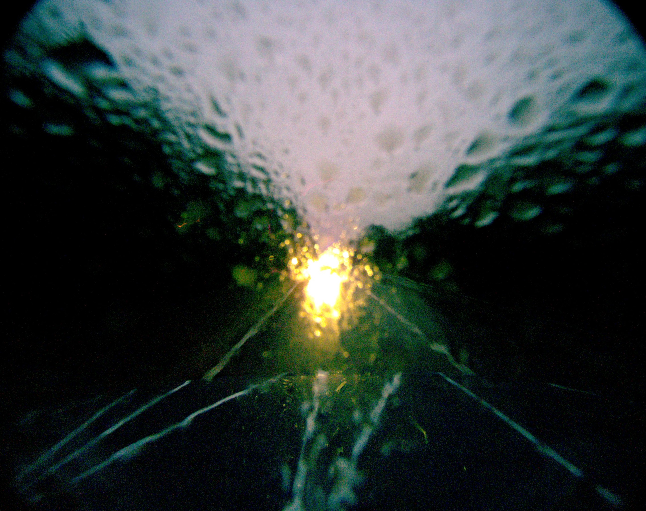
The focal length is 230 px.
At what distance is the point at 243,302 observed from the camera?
933cm

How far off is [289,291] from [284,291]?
947 mm

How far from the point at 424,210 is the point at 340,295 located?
3856 centimetres

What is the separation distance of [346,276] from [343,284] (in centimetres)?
547

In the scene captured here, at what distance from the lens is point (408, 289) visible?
36.1ft

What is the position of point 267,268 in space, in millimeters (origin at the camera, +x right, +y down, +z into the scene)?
(-9821, 1728, 38963)

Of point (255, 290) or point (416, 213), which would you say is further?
point (416, 213)

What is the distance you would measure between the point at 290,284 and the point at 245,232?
20.9 m

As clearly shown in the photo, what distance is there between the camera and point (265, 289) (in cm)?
1318

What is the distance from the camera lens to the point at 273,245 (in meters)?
40.3

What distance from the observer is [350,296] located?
9.14 m

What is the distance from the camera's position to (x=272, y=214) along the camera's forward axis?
37671mm

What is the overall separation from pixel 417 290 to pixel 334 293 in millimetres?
3994

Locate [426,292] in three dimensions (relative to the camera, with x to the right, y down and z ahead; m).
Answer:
(4.45, 1.48, 9.91)

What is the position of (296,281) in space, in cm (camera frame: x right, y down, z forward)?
(-197, 162, 1601)

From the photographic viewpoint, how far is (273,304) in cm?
834

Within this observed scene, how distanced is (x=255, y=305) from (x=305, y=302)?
1829 millimetres

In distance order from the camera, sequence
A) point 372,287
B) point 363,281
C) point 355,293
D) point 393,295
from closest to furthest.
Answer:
point 393,295 < point 355,293 < point 372,287 < point 363,281

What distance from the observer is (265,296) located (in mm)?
10595

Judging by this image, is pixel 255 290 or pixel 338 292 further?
pixel 255 290

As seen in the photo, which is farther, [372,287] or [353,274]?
[353,274]

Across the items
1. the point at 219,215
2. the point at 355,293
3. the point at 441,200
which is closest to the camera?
the point at 355,293

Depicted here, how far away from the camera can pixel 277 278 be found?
1961 centimetres
